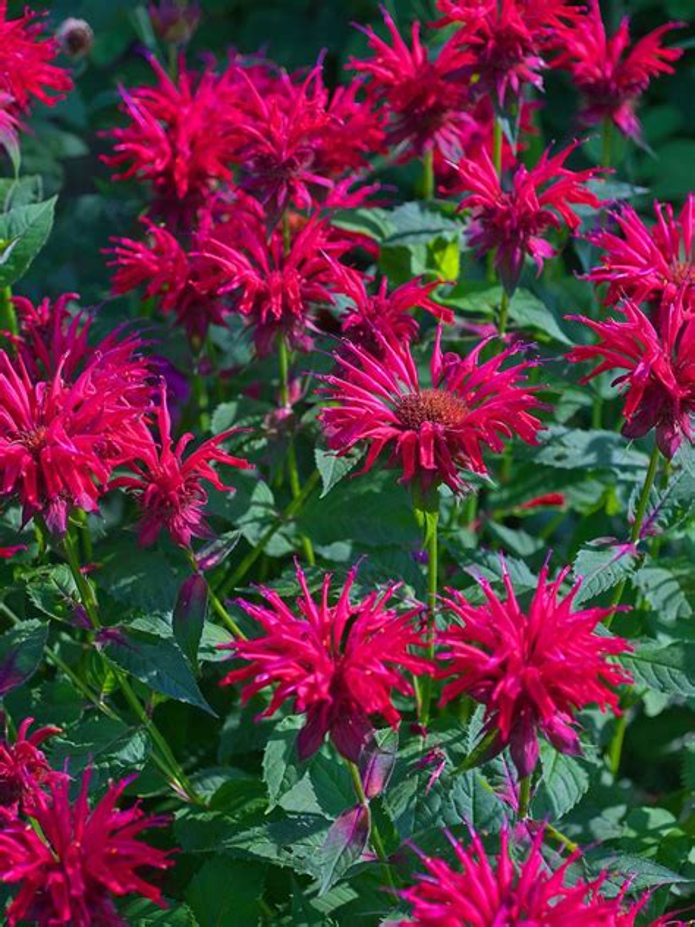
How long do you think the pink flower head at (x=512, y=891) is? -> approximately 62 mm
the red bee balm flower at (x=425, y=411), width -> approximately 64 mm
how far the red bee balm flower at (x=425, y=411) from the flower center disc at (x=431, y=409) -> approximately 2 mm
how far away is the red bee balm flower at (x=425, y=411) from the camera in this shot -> approximately 594 mm
